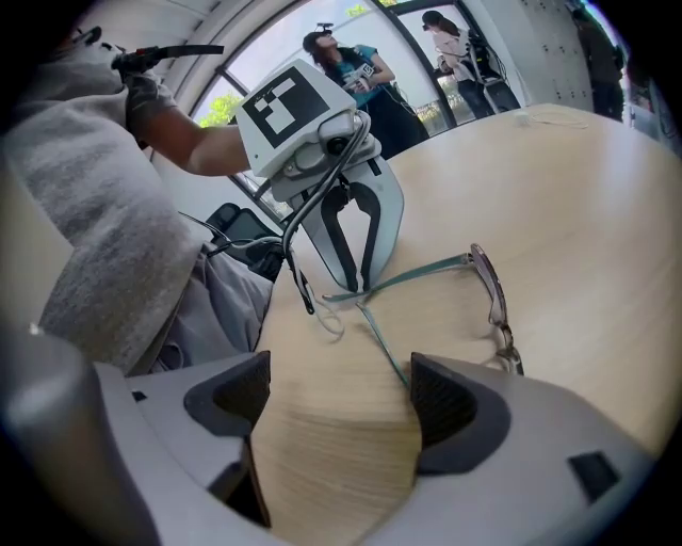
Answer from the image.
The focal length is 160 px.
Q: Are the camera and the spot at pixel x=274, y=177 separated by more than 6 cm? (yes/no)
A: Yes.
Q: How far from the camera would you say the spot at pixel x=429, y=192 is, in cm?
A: Roughly 20.3 cm.
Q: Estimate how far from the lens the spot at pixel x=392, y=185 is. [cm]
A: Maybe 11.5 cm.
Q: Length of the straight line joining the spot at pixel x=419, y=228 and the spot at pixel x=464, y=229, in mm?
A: Looks like 52 mm.
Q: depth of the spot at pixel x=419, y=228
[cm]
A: The depth is 17.7 cm.
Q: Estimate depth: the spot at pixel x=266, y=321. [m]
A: Close to 0.285 m.
